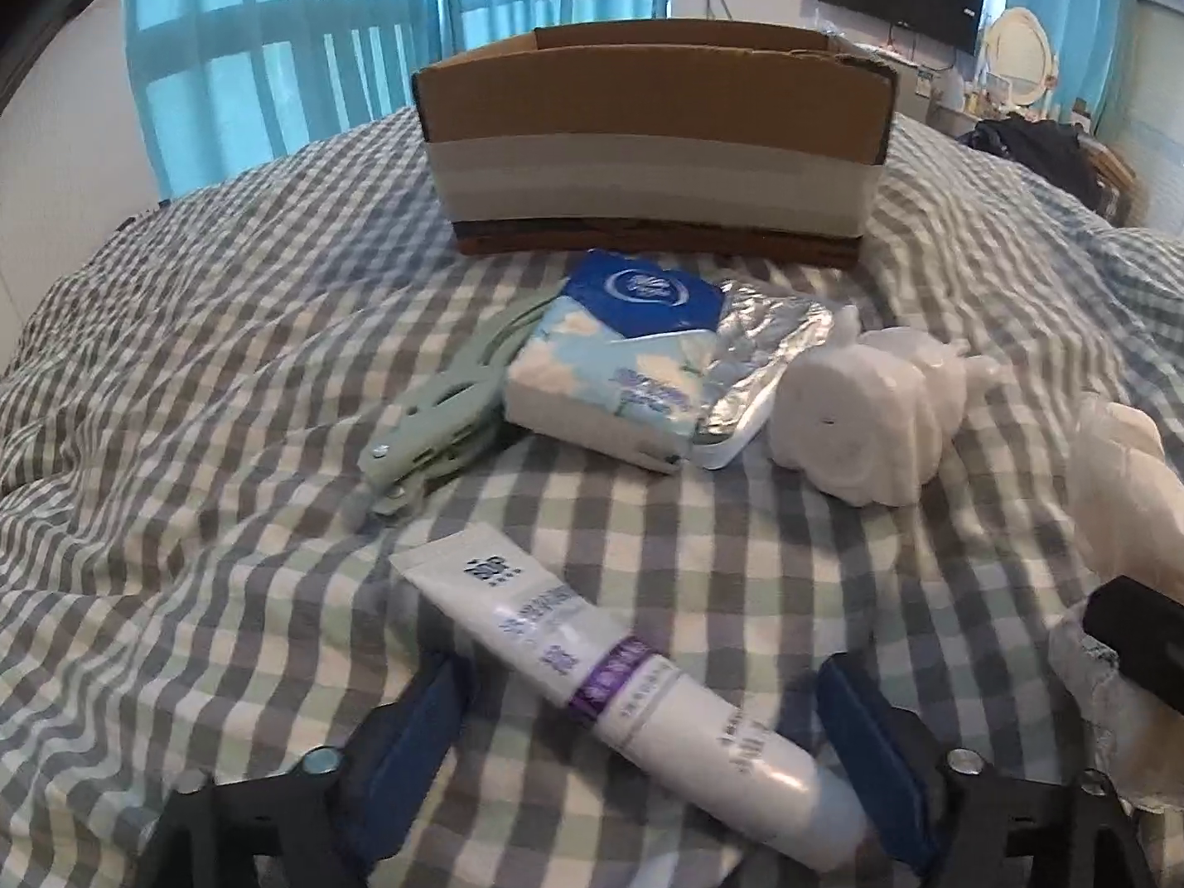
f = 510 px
Query: i wonder if the tissue pack seen at (610, 371) is wider than 3 cm
Format: JSON
Result: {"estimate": true}
Query: what is distance between the tube seen at (706, 749) and the box seen at (678, 132)
In centimeters, please. Format: JSON
Result: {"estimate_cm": 21.8}
Query: For the tube seen at (706, 749) and the box seen at (678, 132), which is farther from the camera? Format: JSON
Result: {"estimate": "box"}
